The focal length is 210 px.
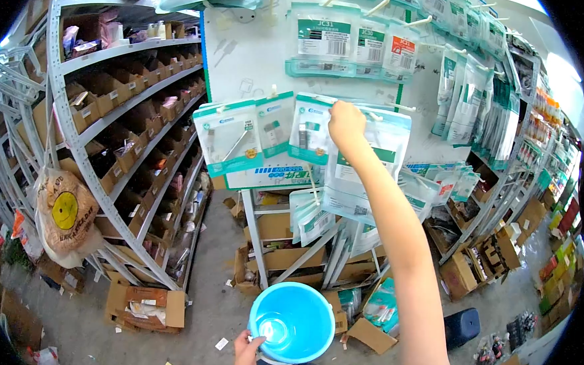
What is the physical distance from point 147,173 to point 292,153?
1031mm

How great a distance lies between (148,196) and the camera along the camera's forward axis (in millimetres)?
982

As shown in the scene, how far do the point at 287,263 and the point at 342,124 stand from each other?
85.4cm

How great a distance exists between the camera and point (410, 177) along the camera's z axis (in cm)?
54.7

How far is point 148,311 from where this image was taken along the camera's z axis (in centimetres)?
101.4

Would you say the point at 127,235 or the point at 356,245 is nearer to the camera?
the point at 356,245

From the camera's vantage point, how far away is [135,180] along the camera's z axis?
0.85 m

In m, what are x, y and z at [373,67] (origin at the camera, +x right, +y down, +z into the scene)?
(0.172, -0.239, 0.354)

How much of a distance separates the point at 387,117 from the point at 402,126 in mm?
33

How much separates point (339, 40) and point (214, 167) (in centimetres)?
34.9

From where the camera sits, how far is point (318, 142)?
0.43m

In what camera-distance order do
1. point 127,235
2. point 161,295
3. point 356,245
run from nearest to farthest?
point 356,245, point 127,235, point 161,295

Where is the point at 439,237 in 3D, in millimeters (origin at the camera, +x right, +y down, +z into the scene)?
(1507, 541, 1629)

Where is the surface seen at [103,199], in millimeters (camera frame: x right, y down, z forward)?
(-780, 67, 578)

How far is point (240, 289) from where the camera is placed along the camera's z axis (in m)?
1.43

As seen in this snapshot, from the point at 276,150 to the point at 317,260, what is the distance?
79.9 centimetres

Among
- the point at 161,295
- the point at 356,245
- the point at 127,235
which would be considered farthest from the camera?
the point at 161,295

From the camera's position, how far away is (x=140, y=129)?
90.2cm

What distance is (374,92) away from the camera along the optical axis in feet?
1.44

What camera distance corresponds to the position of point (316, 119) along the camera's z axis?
16.14 inches

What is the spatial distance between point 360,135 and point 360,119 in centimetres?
3.5

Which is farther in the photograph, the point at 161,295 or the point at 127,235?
the point at 161,295
